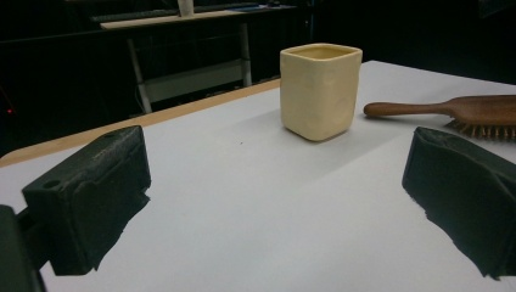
[request] Is the left half of the image free of the wooden hairbrush?
[A] no
[B] yes
[reply] B
[request] A hand sweeping in sideways from the left side of the frame would come level with which one first, the cup or the wooden hairbrush?
[A] the cup
[B] the wooden hairbrush
[reply] A
